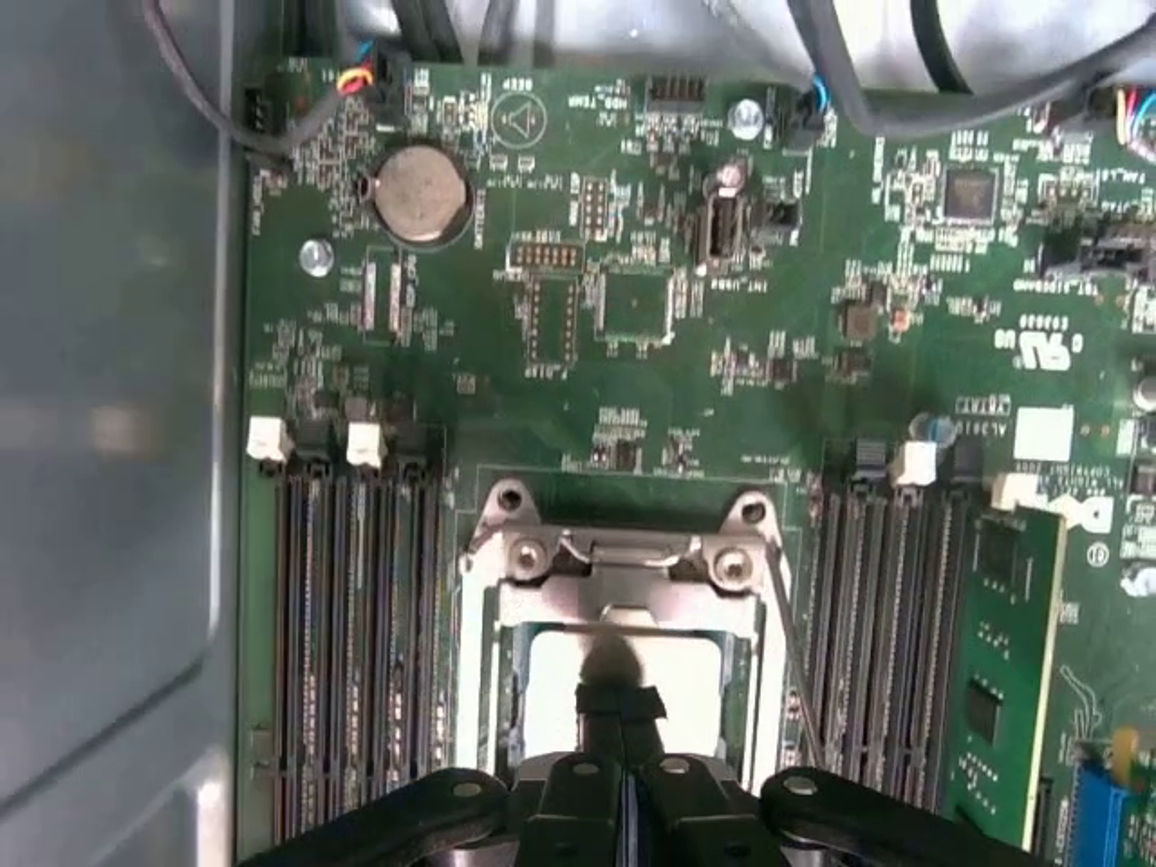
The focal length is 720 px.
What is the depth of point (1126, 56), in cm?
15.0
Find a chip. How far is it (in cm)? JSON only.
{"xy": [969, 188], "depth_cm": 16.3}
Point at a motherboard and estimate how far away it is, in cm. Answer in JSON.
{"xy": [600, 338], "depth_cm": 16.6}
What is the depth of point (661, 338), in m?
0.166
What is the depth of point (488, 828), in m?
0.103
